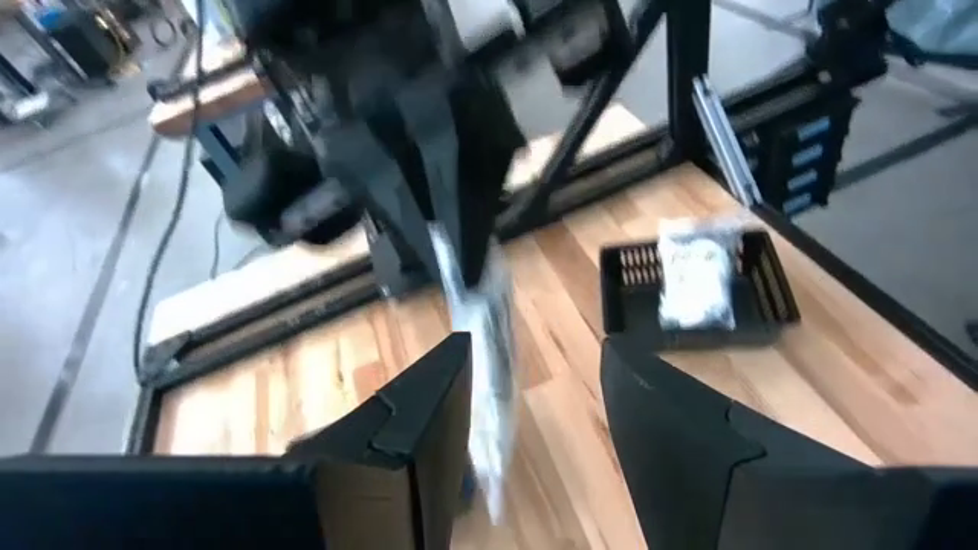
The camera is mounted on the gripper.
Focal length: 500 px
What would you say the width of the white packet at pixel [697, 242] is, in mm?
Maybe 61 mm.

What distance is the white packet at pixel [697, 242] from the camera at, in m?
The white packet at pixel [697, 242] sits about 0.451 m away.

